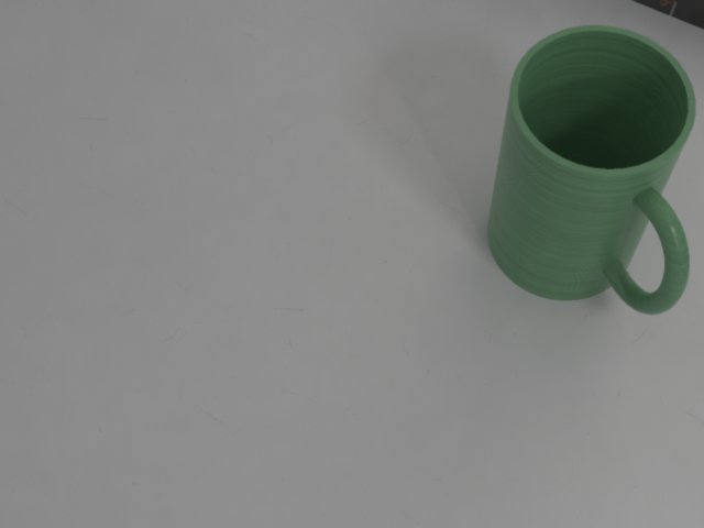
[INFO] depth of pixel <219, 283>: 19.2 in.
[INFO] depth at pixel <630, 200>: 15.5 in.
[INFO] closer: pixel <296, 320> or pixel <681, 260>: Pixel <681, 260>.
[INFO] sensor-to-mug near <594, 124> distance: 18.1 in.
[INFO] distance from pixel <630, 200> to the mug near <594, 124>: 3.1 in.
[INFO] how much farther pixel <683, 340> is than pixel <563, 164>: 3.4 in.
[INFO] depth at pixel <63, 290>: 19.2 in.
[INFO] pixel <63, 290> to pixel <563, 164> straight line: 10.0 in.
